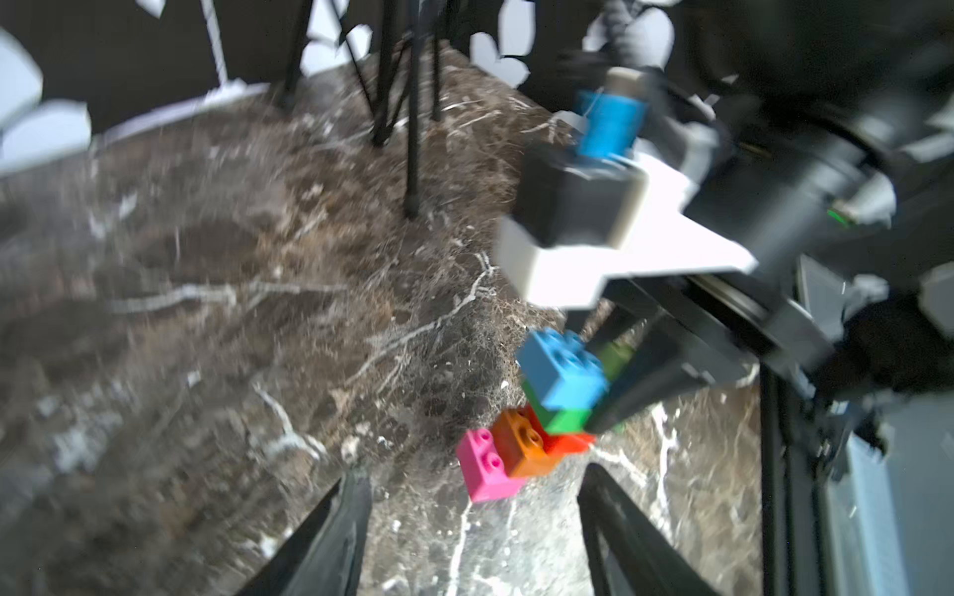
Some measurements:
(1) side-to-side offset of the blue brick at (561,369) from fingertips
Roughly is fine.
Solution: Right: 4 cm.
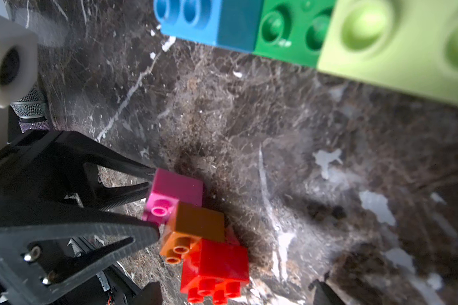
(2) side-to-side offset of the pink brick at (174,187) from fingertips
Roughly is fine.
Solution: Left: 4 cm.
